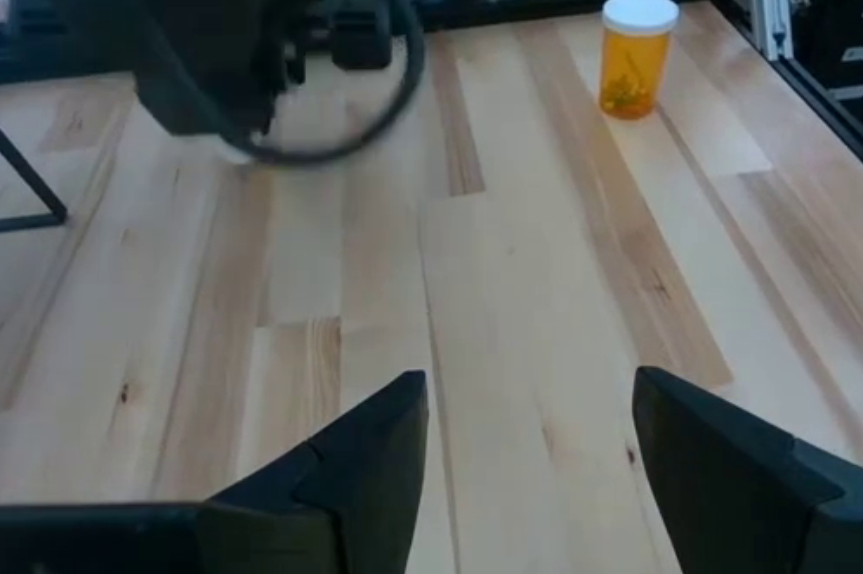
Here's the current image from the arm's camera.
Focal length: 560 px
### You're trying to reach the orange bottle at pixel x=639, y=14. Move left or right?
right

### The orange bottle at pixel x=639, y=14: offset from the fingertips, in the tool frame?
right: 0.088 m, up: 0.101 m and forward: 0.284 m

